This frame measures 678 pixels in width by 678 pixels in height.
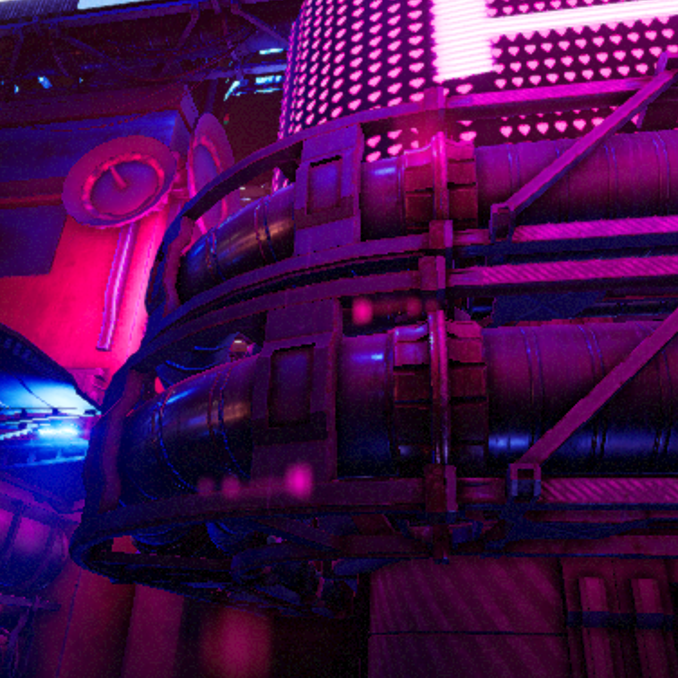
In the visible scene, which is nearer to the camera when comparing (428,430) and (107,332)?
(428,430)

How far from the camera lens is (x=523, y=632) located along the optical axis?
22.6 ft

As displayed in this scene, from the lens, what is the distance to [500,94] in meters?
6.73

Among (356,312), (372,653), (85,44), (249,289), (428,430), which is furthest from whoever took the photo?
(85,44)

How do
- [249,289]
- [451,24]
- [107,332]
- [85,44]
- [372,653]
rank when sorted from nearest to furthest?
[249,289]
[372,653]
[451,24]
[107,332]
[85,44]

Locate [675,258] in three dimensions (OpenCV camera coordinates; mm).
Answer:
(2841, -656, 4968)

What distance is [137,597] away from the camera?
16268mm

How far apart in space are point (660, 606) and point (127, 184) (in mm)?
20023

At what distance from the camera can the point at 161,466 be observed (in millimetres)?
6025

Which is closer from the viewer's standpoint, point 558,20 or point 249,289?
point 249,289

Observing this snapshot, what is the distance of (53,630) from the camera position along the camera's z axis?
14632 mm

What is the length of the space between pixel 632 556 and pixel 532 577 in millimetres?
1625

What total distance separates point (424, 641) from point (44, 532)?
38.7ft

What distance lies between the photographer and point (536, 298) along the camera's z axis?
6.58m

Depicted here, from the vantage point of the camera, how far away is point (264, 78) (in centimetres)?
7398

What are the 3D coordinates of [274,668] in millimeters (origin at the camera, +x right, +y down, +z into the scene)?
(-2162, 11134, 18590)

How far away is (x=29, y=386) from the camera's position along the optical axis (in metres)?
9.06

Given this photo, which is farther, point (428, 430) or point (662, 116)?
point (662, 116)

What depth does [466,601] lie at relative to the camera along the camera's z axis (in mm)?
7417

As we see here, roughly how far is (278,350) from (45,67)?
29.0 metres

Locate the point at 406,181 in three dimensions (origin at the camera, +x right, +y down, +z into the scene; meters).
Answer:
(0.74, -1.70, 6.48)

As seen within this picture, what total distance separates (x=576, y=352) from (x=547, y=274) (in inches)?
28.7

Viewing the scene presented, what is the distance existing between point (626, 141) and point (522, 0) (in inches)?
187
